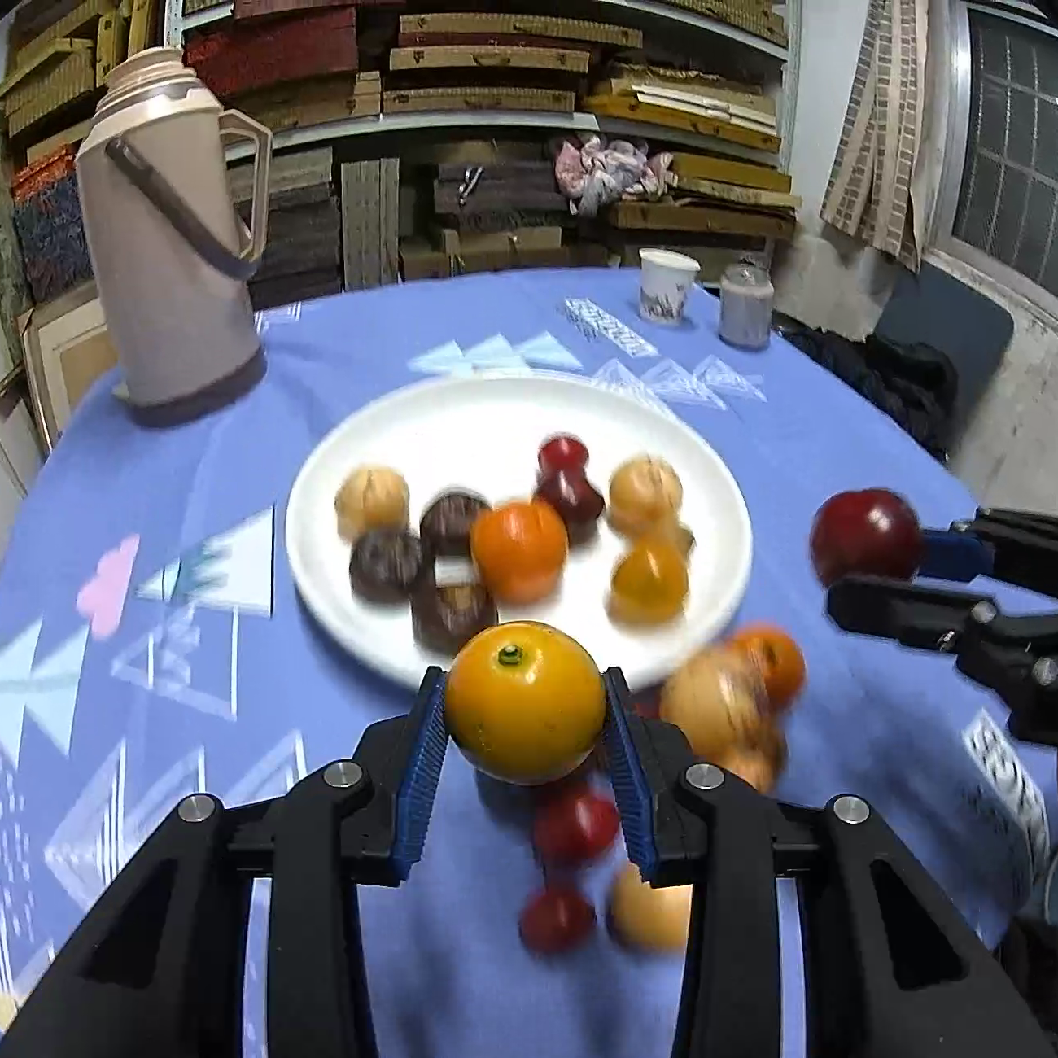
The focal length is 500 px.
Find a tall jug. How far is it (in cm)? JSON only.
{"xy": [172, 255], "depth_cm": 28.4}
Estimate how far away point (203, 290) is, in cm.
32.6
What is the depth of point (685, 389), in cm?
43.3
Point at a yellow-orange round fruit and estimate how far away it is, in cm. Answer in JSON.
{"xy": [525, 692], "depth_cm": 9.7}
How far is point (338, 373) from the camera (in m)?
0.43
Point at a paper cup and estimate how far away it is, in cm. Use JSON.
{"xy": [670, 273], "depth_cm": 49.7}
